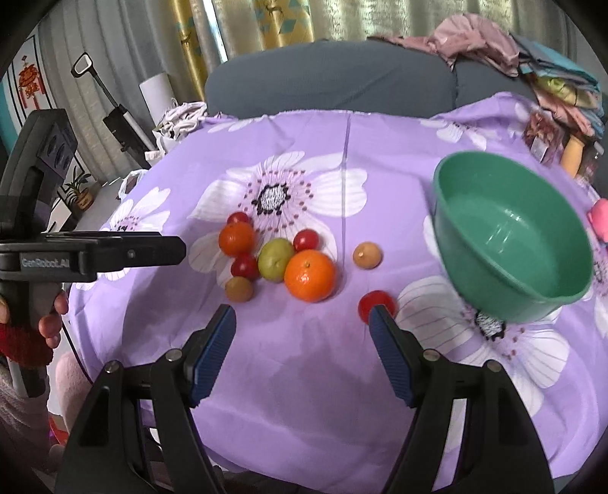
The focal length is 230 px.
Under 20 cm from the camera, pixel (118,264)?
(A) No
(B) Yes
B
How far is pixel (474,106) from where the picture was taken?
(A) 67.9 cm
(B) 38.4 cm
B
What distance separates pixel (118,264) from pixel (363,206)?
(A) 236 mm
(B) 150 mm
A
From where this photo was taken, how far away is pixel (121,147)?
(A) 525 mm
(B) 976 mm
B
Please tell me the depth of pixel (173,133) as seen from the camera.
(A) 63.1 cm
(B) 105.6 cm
A
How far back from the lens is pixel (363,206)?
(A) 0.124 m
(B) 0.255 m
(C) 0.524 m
B
